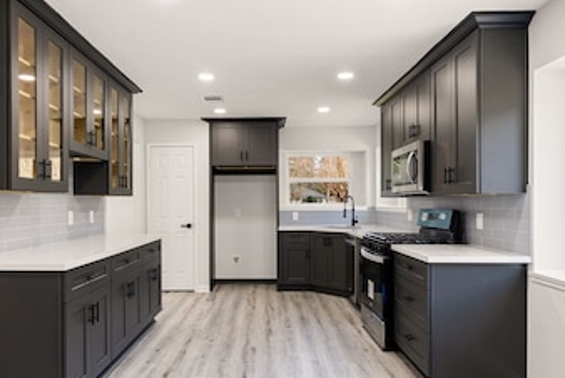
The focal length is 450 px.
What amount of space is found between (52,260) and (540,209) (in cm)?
302

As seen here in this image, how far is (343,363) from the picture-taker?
11.6ft

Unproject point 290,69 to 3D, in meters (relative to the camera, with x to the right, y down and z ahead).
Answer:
(0.05, -1.06, 4.10)

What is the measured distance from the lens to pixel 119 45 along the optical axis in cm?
344

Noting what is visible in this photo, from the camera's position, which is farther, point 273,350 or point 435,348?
point 273,350

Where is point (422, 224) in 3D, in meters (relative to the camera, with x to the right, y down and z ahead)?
(1.32, 0.36, 4.40)

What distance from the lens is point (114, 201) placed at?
5113mm

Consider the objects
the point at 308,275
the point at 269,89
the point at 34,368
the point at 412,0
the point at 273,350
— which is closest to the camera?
the point at 34,368

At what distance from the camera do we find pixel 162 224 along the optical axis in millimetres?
6226

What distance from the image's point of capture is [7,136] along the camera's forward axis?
2.42 meters

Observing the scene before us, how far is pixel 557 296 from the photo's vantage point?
2.72 meters

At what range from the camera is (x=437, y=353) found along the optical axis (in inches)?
119

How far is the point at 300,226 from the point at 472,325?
3.75 metres

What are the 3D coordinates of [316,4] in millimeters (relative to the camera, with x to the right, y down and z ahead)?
(197, -1120, 2809)

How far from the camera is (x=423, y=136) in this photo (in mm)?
4021

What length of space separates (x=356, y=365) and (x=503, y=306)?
3.81ft

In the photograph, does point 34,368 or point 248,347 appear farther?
point 248,347

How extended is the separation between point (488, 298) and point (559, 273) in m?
0.43

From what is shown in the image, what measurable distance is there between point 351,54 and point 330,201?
343cm

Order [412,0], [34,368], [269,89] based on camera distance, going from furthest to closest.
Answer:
[269,89] → [412,0] → [34,368]

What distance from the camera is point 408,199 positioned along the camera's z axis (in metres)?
5.34

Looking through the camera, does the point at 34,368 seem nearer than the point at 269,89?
Yes

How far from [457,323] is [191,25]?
2.68 metres
